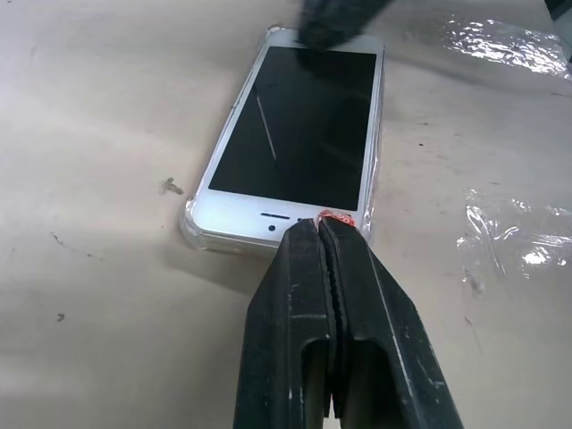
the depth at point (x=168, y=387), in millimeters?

Approx. 88 millimeters

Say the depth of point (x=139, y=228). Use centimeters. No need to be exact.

Approx. 11 centimeters

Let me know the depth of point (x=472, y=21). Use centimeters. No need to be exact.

Approx. 21 centimeters

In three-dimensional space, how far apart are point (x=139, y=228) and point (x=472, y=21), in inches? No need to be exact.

Approx. 9 inches

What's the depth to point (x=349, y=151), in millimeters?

Approx. 135 millimeters

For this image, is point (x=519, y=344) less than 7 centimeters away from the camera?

No

